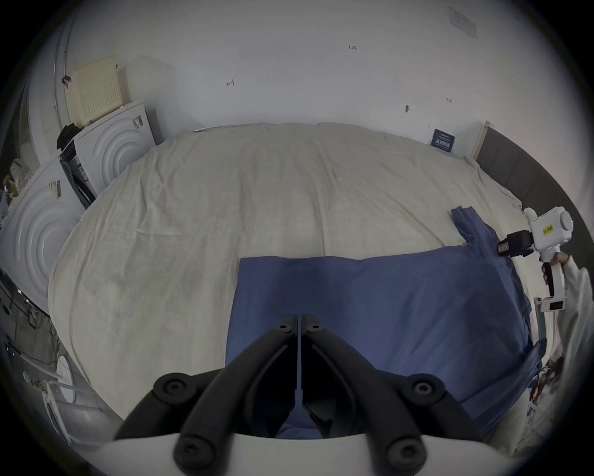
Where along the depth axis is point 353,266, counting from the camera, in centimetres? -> About 23.6 cm.
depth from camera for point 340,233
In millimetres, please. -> About 277 mm.
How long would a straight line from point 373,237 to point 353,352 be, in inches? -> About 9.4 in.
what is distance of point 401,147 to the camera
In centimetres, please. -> About 60.1 cm.
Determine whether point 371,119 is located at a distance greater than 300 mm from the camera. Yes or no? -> Yes.
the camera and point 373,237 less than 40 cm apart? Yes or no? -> Yes.
